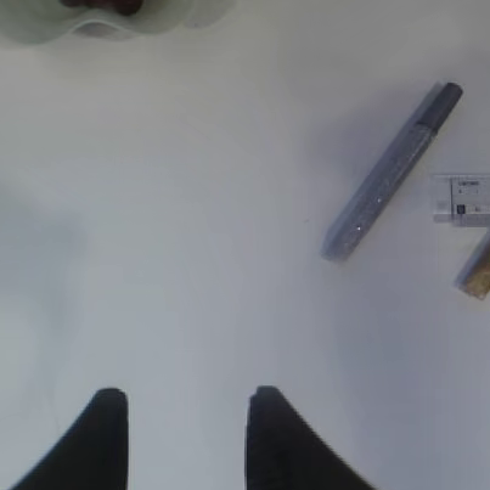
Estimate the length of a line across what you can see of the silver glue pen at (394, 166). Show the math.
Physical size ≈ 13.0 cm
Edges: (329, 258), (455, 84)
Apparent size = √((455 - 329)² + (258 - 84)²) = 215 px
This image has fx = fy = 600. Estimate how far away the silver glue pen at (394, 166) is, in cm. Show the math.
Depth = focal length · physical size / apparent size = 600 · 13.0 / 215 = 36.3 cm
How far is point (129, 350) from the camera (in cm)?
34.6
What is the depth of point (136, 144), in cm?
35.8
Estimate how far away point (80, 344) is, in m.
0.34
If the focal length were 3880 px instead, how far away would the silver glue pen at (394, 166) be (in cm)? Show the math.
Depth = focal length · physical size / apparent size = 3880 · 13.0 / 215 = 234.6 cm
